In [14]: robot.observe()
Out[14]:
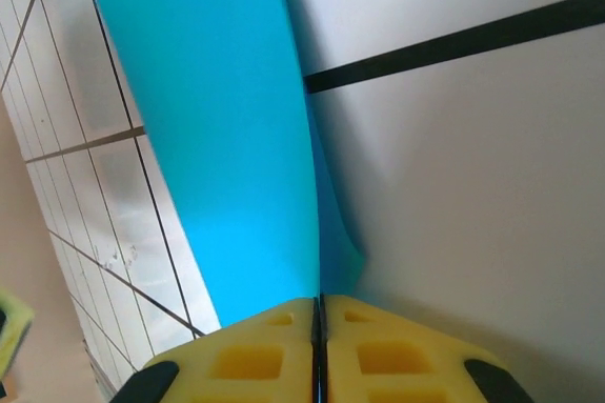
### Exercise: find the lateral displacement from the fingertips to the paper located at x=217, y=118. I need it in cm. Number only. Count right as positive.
-3.0

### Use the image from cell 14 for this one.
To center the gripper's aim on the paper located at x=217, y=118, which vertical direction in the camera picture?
up

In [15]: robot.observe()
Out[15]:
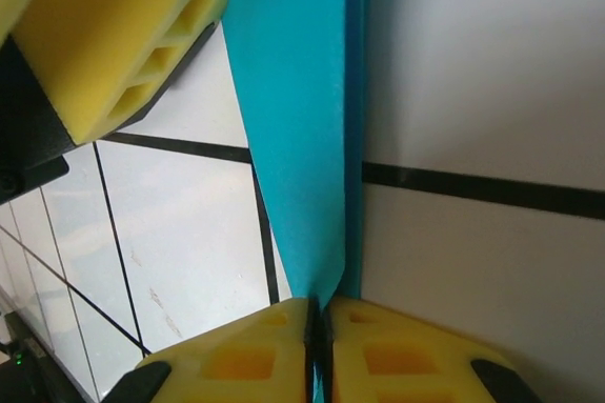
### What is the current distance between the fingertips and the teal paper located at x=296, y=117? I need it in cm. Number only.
4.6

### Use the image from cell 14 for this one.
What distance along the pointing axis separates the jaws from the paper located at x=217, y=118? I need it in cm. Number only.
4.7

